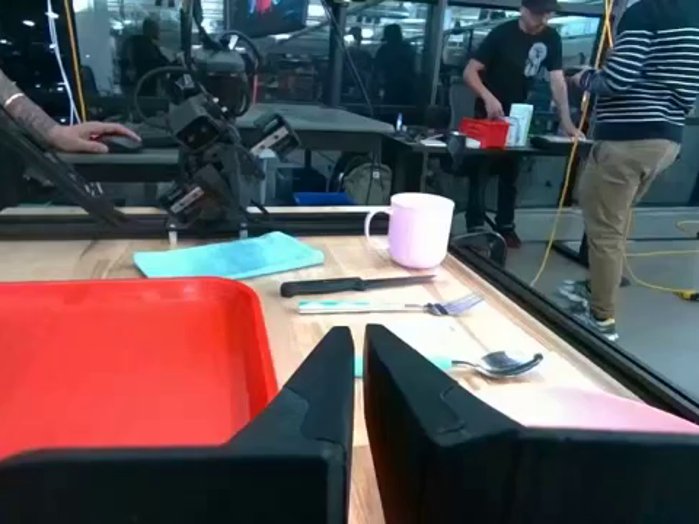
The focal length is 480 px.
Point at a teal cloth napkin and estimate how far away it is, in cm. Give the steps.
Pixel: (273, 253)
Edge pixels: (143, 272), (312, 247)
Span in the image = √((312 − 143)² + (272 − 247)²) = 171 px
Physical span ≈ 23.6 cm
Distance = focal length × physical span ÷ span in the image = 480 × 23.6 ÷ 171 = 66.2 cm
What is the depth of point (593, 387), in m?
0.41
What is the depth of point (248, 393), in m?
0.38
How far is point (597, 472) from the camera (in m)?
0.04
